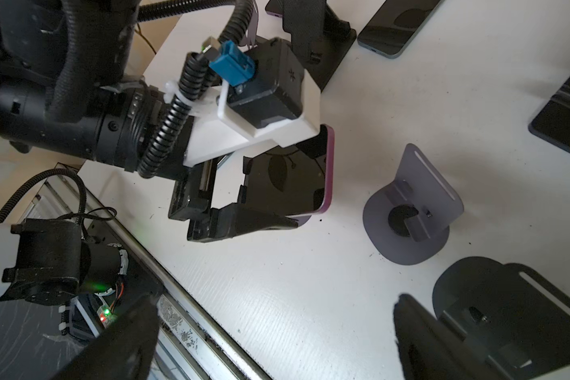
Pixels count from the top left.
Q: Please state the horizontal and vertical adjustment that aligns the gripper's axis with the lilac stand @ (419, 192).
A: right: 12.5 cm, then down: 4.3 cm
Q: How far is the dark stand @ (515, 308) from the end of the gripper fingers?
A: 19.4 cm
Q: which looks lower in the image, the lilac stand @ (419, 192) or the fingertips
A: the fingertips
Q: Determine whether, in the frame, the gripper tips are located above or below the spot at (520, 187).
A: below
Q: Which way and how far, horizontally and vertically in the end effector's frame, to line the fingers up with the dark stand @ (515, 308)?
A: right: 16.5 cm, then down: 8.2 cm
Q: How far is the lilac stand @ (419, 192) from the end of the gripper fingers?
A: 18.9 cm
